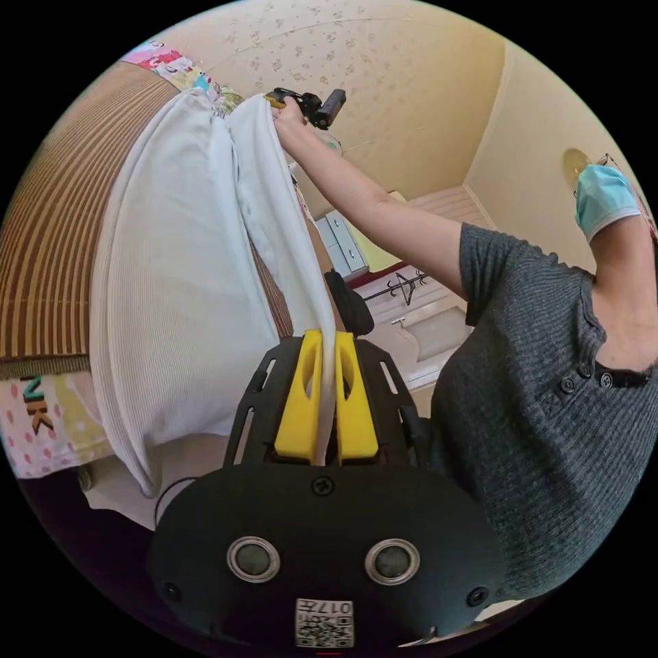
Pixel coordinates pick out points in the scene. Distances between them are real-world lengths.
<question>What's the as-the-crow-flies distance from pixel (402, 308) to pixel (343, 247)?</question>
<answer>approx. 1.56 m</answer>
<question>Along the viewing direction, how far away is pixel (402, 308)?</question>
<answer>approx. 3.50 m</answer>
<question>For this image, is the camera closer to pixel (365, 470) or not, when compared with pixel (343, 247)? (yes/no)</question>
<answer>yes</answer>
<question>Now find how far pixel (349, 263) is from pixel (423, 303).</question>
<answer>approx. 1.59 m</answer>
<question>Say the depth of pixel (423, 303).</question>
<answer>approx. 3.39 m</answer>
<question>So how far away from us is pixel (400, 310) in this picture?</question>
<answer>approx. 3.51 m</answer>
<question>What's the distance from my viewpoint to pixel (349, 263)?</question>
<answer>approx. 3.08 m</answer>
